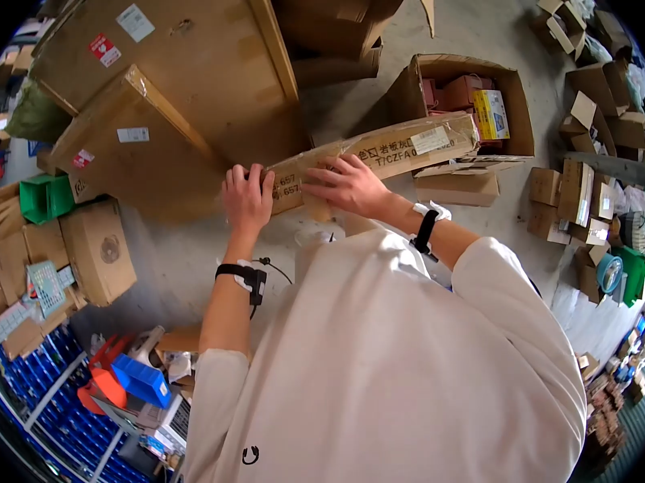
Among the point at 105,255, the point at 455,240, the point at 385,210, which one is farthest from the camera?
the point at 105,255

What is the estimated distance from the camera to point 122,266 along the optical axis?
1291 millimetres

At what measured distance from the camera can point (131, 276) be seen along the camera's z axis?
4.540 ft

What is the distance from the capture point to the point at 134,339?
1.469 meters

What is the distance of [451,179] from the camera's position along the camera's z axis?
1039 mm

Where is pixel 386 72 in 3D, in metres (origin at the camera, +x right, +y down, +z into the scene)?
(0.329, -0.877, 1.034)

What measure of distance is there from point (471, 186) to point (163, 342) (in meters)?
2.042

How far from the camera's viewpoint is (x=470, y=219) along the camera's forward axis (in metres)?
1.303

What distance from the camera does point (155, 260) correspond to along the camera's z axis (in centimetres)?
139.1

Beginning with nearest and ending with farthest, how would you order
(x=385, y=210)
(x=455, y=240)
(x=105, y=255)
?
(x=455, y=240)
(x=385, y=210)
(x=105, y=255)

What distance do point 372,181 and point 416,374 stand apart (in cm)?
32.6

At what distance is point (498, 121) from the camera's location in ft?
2.340

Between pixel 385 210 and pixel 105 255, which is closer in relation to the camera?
pixel 385 210

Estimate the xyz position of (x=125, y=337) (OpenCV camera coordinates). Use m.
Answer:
(-1.658, 0.790, 1.470)

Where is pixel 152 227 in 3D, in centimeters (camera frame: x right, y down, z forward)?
(-111.4, -9.8, 134.5)

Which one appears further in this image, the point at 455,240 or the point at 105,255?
the point at 105,255

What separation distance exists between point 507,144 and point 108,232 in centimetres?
229.2

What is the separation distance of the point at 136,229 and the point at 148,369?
94.8 cm

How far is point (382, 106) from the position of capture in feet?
3.802

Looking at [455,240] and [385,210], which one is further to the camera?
[385,210]

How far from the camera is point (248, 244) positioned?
0.442 m

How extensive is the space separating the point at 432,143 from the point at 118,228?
1.836 m

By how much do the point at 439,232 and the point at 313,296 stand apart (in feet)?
0.747
